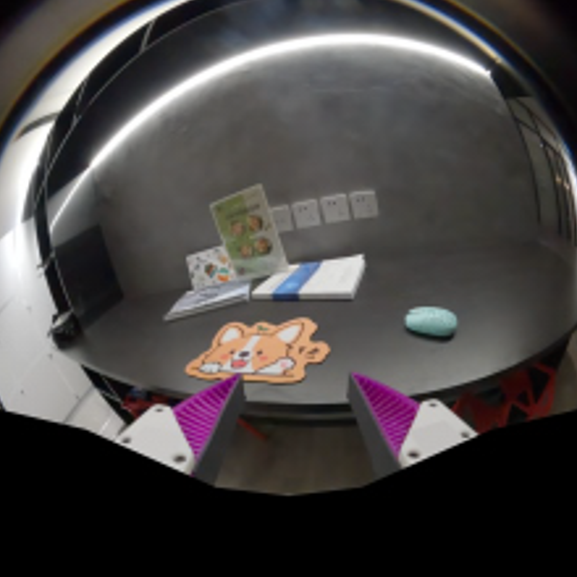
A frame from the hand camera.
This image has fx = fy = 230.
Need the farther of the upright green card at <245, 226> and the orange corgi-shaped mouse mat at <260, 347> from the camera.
I think the upright green card.
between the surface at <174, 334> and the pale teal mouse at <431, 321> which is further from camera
I think the surface at <174, 334>.
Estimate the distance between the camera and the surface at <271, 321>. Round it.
Depth: 0.54 m.
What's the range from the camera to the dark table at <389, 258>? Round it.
I'd say 0.73 m.
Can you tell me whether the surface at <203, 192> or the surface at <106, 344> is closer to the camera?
It's the surface at <106, 344>.
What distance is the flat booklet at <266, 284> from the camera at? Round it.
Approximately 0.71 m.
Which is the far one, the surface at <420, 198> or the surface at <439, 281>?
My answer is the surface at <420, 198>.
